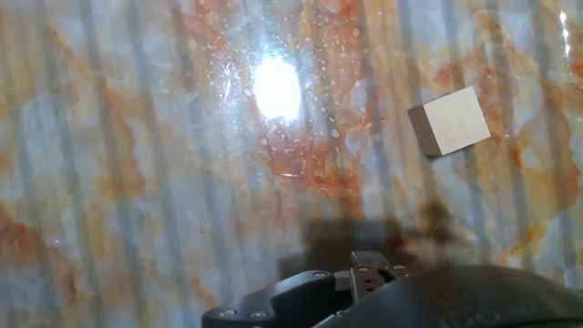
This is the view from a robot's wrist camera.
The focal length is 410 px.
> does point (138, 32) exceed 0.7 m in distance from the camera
no
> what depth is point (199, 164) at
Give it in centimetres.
I'd estimate 42.5 cm.
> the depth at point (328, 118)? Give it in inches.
The camera is 16.7 in from point (328, 118).
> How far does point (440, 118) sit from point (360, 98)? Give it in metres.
0.085 m
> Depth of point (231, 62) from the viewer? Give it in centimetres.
Looks like 42.1 cm.
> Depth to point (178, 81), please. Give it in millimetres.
Point (178, 81) sits about 421 mm away.
